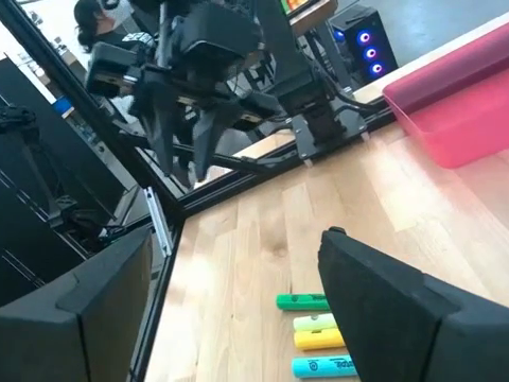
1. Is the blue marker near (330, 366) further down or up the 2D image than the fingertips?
down
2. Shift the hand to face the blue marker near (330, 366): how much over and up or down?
right 11.0 centimeters, then down 21.5 centimeters
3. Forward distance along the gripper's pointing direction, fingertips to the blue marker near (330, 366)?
approx. 14.8 centimeters
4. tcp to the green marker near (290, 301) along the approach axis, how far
approx. 23.9 centimeters
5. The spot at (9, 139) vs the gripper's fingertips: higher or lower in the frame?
higher
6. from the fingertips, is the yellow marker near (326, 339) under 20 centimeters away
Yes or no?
no
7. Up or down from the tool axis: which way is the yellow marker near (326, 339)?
down
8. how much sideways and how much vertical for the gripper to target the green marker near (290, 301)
right 9.2 centimeters, then down 21.2 centimeters
